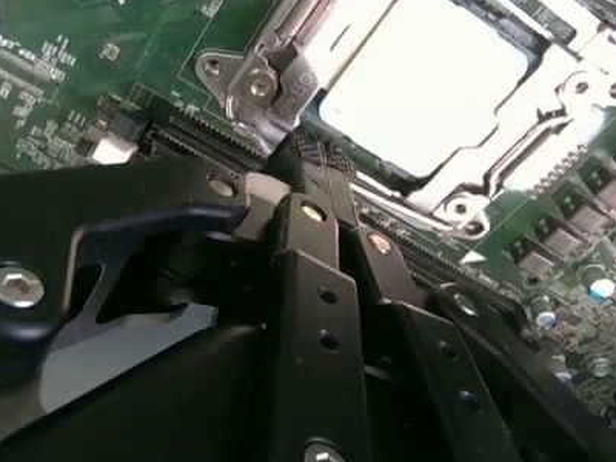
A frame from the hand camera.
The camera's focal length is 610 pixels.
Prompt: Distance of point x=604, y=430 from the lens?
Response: The depth is 10.1 centimetres.

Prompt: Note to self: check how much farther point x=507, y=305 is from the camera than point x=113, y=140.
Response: My estimate is 5.1 centimetres.

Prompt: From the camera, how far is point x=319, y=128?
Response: Close to 17.1 centimetres.

